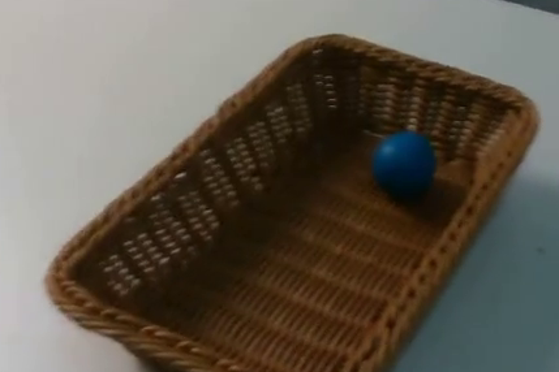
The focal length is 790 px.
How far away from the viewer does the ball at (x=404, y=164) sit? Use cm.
54.1 cm
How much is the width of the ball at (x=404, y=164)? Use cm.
4.2 cm
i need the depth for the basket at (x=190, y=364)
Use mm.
400 mm
